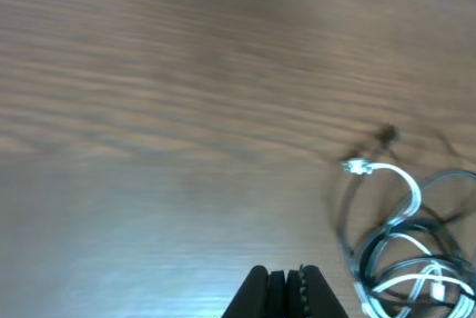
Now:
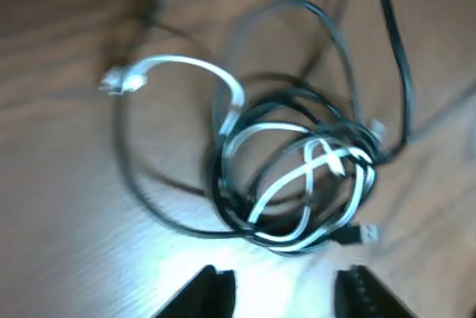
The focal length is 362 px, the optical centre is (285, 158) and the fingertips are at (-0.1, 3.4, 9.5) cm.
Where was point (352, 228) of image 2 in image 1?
out of view
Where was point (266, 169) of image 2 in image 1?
[395, 266]
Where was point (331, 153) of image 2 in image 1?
[440, 277]
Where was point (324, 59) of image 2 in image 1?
[463, 219]
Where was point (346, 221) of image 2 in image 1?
out of view
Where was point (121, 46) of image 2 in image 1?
[366, 149]
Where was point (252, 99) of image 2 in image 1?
[412, 217]
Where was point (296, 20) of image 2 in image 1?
[459, 187]
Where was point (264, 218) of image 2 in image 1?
[380, 296]
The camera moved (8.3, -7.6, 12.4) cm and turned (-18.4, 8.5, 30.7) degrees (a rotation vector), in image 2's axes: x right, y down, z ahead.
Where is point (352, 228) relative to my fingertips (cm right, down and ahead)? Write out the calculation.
Match in image 1: out of view, so can't triangulate
Depth ~ 30.4 cm
Right of the camera = (x - centre x) * depth / focal length = (352 - 285) * 30.4 / 362 = 5.6 cm
Down from the camera = (y - centre y) * depth / focal length = (228 - 158) * 30.4 / 362 = 5.9 cm
Offset = (right, down, depth) - fingertips = (5.6, 5.9, 30.4) - (-0.1, 3.4, 9.5) = (5.7, 2.5, 20.9) cm
Would the fingertips close on that exact spot? no
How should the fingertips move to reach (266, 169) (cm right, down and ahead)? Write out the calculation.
Match in image 1: (395, 266)
Lens distortion: small
With the camera's turn undone = (395, 266) rotated by (18.4, -8.5, -30.7) degrees = (346, 97)
Shift in x = 346 - 266 = 80 px
Pixels from centre = 346 - 285 = 61 px
Depth = (focal length * move right - pixels from centre * move ahead) / shift = (362 * 8.3 - 61 * 12.4) / 80 = (3004.6 - 756.4) / 80 = 2248.2 / 80 = 28.1 cm
Right of the camera = (x - centre x) * depth / focal length = (266 - 285) * 28.1 / 362 = -1.5 cm
Down from the camera = (y - centre y) * depth / focal length = (169 - 158) * 28.1 / 362 = 0.9 cm
Offset = (right, down, depth) - fingertips = (-1.5, 0.9, 28.1) - (-0.1, 3.4, 9.5) = (-1.4, -2.5, 18.6) cm
Would the fingertips close on that exact spot? no
